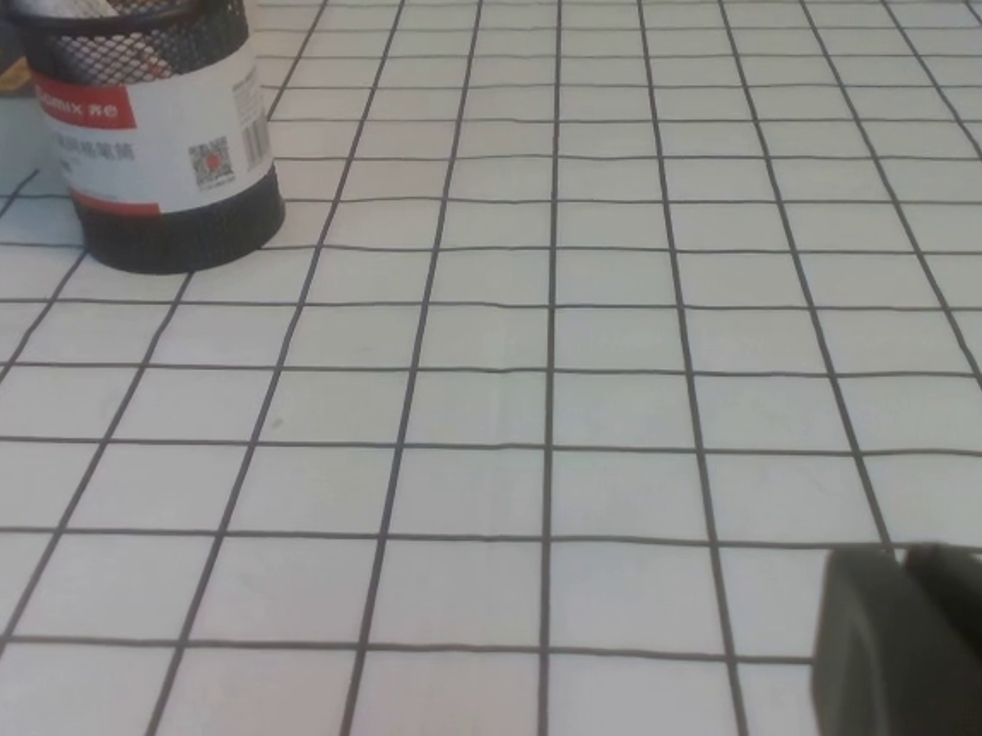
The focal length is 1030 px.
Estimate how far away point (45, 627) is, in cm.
28.3
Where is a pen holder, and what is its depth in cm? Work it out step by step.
Pixel: (161, 146)
Edges: (53, 145), (264, 102)
Size in pixels = sqrt((264 - 53)^2 + (145 - 102)^2) = 215 px
Physical size ≈ 7.9 cm
Distance = focal length * physical size / size in pixels = 1030 * 7.9 / 215 = 37.8 cm
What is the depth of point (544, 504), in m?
0.31
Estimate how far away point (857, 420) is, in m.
0.34
